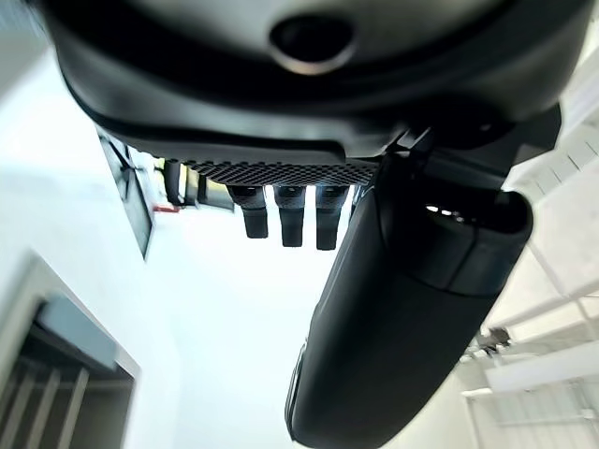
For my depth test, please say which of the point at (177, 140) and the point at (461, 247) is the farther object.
The point at (177, 140)

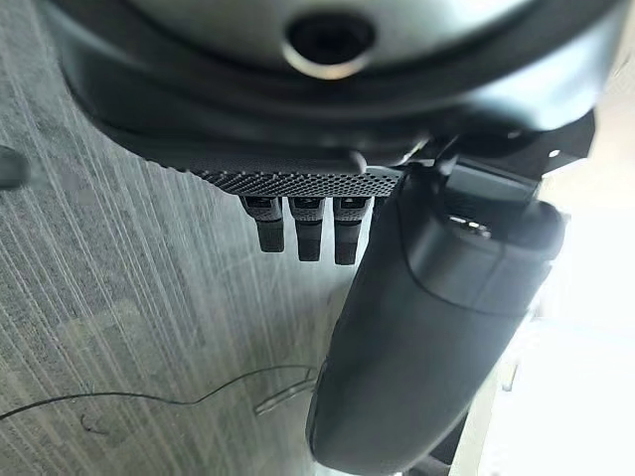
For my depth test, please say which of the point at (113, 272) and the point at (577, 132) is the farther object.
The point at (113, 272)

